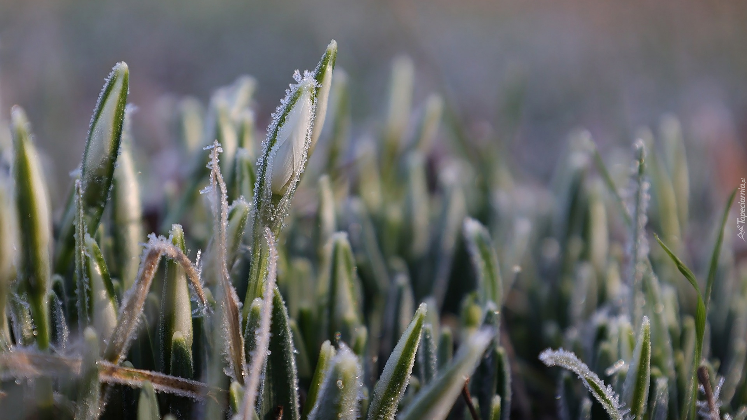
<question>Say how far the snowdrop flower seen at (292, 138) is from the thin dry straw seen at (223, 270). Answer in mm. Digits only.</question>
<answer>27</answer>
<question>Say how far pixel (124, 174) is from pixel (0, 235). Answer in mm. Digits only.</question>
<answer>47</answer>
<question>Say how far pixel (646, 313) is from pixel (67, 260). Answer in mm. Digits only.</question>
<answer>135</answer>
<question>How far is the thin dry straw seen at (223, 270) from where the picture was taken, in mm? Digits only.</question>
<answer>147</answer>
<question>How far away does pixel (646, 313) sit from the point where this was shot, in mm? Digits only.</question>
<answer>192</answer>
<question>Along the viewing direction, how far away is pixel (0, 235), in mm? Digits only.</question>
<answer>141</answer>
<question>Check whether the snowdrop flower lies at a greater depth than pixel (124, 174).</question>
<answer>No</answer>
